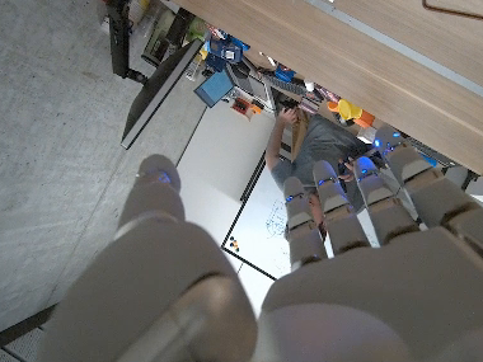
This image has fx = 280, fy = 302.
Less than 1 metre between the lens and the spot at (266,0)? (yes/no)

Yes.

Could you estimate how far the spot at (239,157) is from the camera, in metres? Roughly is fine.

2.40

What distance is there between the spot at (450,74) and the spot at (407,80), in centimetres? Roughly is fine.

8

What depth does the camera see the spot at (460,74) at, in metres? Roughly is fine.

0.32

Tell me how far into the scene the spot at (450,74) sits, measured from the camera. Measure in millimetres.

335

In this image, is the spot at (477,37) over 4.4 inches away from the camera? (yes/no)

Yes.

